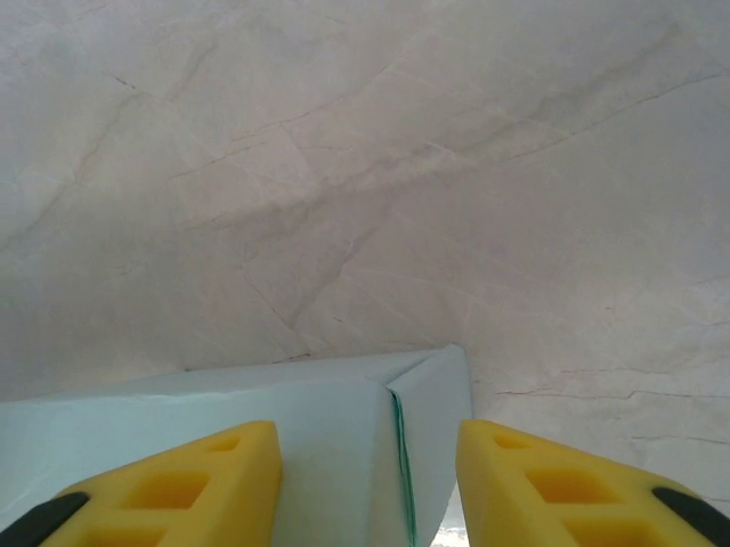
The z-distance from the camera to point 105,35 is 27.3 cm.
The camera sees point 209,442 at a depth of 7.9 cm.
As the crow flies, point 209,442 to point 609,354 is 15.5 cm.
